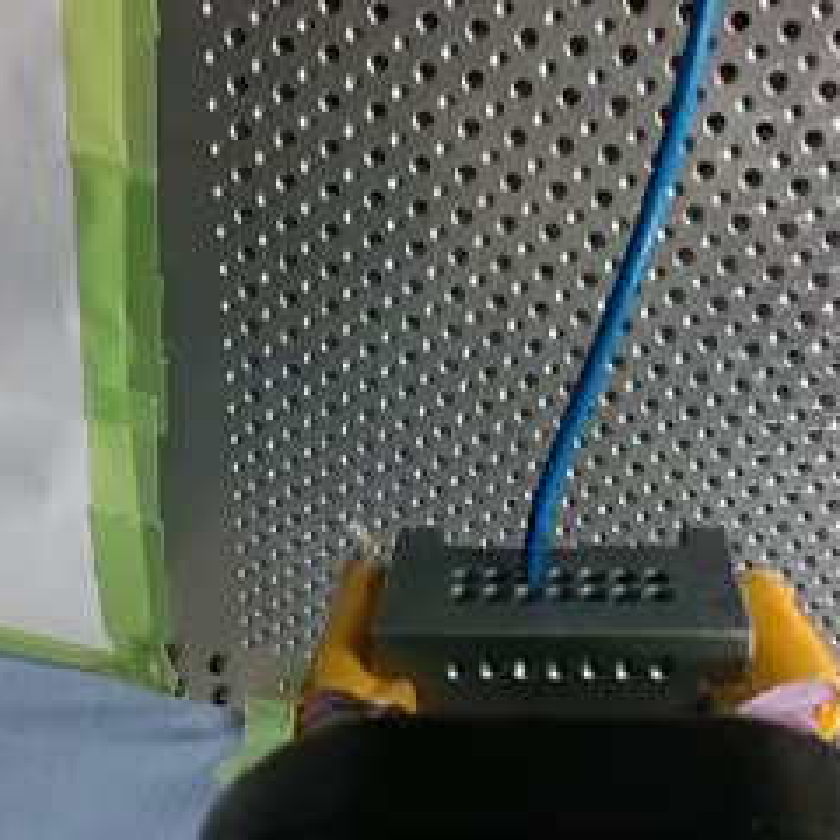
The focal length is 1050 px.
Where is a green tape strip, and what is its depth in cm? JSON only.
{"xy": [117, 271], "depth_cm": 51.2}
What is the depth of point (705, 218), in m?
0.454
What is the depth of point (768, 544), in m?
0.554
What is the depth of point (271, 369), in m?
0.533
